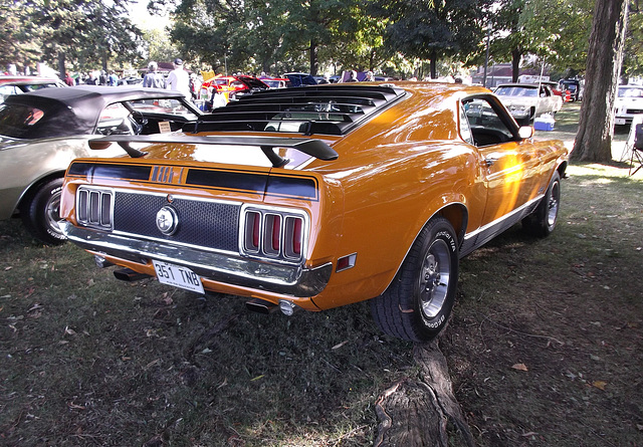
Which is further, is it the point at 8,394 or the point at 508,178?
the point at 508,178

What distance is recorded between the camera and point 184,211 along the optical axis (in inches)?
87.4

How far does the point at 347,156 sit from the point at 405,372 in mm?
1211

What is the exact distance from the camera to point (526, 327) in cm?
299

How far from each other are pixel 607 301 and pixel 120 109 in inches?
198

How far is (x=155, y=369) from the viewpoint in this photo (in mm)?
2537

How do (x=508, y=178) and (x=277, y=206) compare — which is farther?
(x=508, y=178)

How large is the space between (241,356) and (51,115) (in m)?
3.40

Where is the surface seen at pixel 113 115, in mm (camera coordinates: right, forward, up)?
(-2288, 4914, 1191)

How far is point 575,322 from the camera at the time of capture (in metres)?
3.05

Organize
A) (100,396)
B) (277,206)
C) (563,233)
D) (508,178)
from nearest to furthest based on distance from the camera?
1. (277,206)
2. (100,396)
3. (508,178)
4. (563,233)

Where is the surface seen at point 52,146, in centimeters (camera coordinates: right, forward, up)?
(-256, 427, 74)

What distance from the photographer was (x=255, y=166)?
207cm

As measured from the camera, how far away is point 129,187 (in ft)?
7.86

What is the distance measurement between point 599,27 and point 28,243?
986cm

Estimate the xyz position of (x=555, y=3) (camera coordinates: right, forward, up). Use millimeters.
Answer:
(8454, 16203, 7963)

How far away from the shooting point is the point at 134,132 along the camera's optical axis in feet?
16.5

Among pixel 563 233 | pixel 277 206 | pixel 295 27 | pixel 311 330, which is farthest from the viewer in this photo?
pixel 295 27

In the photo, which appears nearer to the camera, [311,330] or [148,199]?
[148,199]

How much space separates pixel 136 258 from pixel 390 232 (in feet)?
4.40

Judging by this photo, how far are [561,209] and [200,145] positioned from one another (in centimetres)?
509

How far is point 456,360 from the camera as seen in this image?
8.64 feet

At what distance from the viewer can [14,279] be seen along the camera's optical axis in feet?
12.2
